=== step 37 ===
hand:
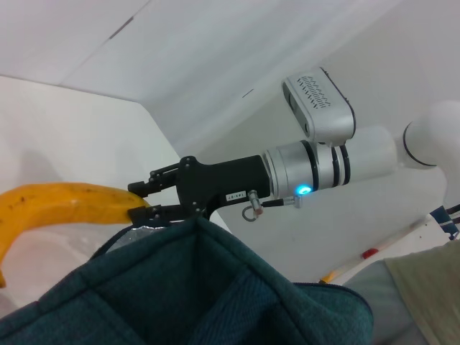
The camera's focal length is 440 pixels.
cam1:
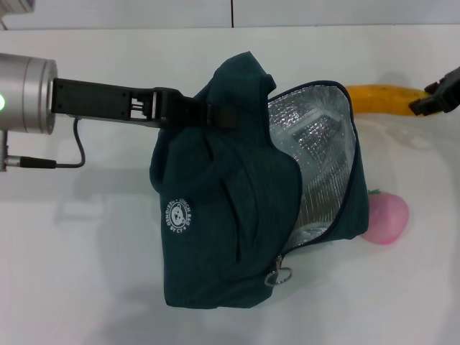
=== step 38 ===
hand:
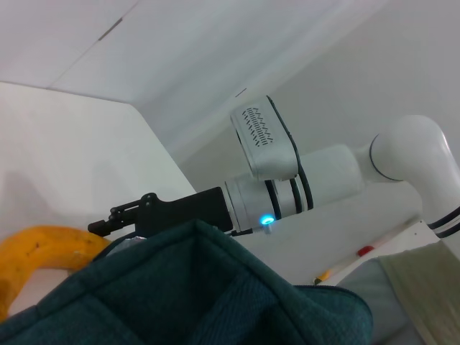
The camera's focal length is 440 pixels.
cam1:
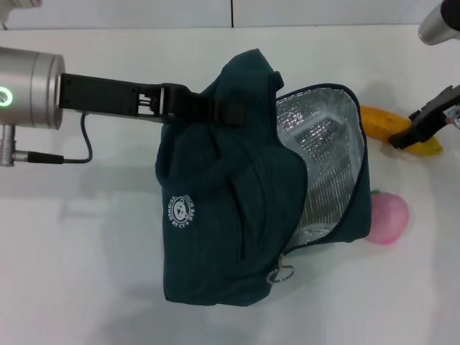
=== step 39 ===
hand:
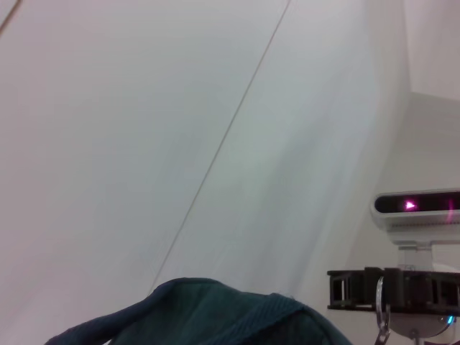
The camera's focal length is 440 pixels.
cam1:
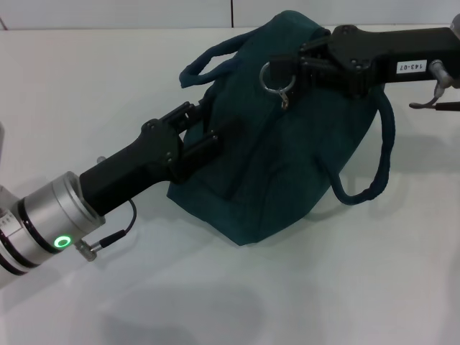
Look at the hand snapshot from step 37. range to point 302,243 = 1619 millimetres.
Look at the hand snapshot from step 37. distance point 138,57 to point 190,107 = 391 millimetres.
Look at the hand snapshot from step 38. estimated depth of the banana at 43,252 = 381 millimetres.
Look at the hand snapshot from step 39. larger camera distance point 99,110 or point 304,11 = Point 304,11.
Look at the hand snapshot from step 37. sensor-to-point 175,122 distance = 1104 millimetres.
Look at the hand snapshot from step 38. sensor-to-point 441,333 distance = 780 millimetres.
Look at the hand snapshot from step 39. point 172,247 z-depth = 647 millimetres.
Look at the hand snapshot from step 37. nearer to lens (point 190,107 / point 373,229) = Point 190,107.
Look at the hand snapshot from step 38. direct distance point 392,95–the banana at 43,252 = 1349 millimetres.
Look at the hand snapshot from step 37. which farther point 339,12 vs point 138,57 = Point 339,12.
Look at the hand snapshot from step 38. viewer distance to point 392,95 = 1476 millimetres.
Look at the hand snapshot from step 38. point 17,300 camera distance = 365 millimetres.
